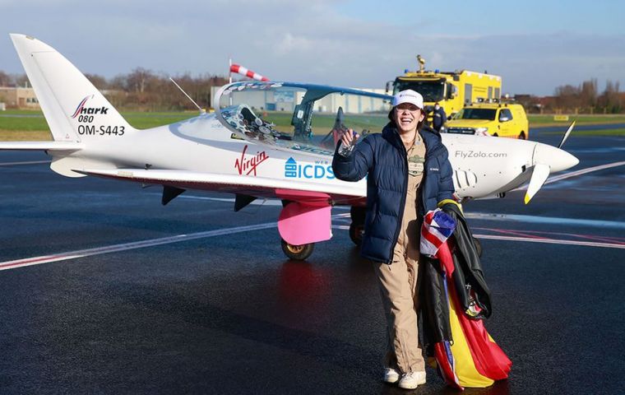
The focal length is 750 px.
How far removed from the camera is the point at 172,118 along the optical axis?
74.2 meters

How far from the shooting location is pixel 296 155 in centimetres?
864

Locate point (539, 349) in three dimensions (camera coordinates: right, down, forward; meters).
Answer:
(1.68, 1.12, 5.56)

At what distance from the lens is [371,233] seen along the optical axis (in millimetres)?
4715

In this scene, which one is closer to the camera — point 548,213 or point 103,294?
point 103,294

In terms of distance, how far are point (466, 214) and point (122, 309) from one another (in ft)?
24.8

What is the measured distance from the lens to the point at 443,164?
486 centimetres

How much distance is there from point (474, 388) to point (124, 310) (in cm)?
322

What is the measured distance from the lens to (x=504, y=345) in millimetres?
5660

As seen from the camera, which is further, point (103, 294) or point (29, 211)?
point (29, 211)

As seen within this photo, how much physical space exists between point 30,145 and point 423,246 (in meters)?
6.52

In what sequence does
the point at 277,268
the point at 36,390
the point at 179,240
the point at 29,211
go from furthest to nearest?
the point at 29,211 → the point at 179,240 → the point at 277,268 → the point at 36,390

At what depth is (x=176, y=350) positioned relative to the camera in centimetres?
546

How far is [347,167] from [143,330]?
238 centimetres

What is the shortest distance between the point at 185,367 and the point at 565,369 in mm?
2587

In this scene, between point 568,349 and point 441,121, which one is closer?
point 568,349

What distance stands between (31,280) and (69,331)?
197 centimetres

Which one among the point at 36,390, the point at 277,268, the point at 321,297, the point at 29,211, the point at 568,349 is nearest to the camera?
the point at 36,390

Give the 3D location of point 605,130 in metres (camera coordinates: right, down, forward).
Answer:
(21.05, -4.81, 53.94)

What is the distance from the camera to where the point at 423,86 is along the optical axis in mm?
27812

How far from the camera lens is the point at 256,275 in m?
8.03

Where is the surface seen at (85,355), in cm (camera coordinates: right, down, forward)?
(-161, 112, 535)

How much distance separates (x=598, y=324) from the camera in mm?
6184
